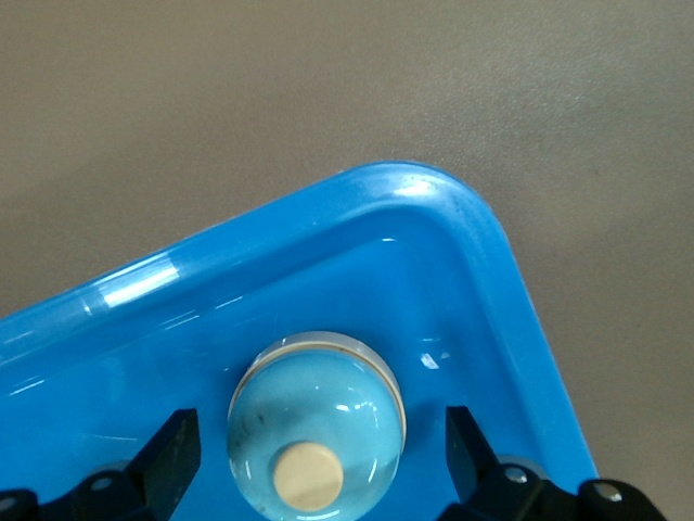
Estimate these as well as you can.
[request] Where in the image can you see the blue bell? If it isn't there, say none.
[reply] (317, 421)
